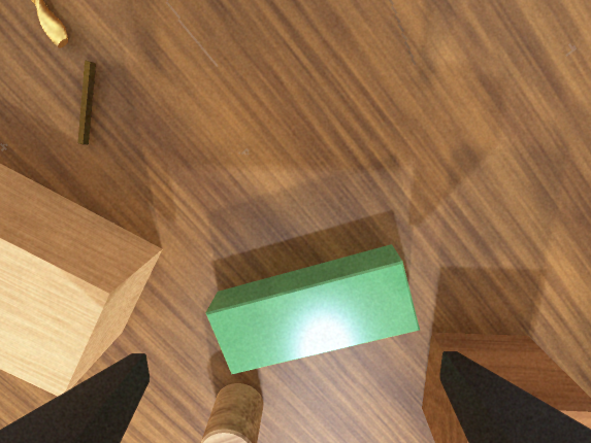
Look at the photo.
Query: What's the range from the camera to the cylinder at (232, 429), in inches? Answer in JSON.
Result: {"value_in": 5.6}
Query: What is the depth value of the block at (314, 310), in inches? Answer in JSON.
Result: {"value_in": 5.2}
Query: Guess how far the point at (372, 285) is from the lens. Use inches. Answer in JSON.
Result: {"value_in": 5.1}
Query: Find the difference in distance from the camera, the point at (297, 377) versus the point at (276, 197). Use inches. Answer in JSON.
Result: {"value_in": 0.9}
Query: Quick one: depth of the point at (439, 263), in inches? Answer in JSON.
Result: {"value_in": 5.7}
